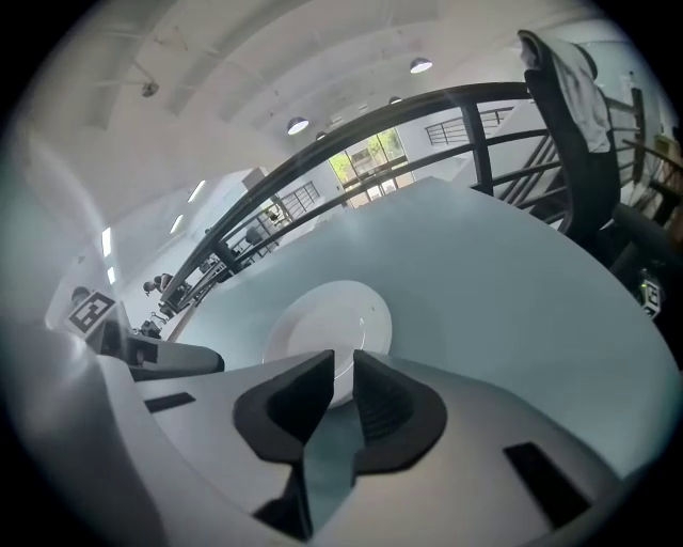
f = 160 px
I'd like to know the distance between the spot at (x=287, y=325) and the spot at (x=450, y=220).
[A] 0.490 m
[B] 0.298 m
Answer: B
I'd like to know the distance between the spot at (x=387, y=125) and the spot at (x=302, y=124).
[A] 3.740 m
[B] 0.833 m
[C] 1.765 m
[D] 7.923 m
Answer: A
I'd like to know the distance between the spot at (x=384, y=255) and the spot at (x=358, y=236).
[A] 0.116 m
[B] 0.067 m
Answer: A
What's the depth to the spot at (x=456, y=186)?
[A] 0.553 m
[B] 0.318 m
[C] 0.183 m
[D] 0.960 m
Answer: B
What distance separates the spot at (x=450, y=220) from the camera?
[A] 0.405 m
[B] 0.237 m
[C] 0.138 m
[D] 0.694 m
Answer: B
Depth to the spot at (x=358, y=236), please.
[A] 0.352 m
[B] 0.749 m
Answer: A
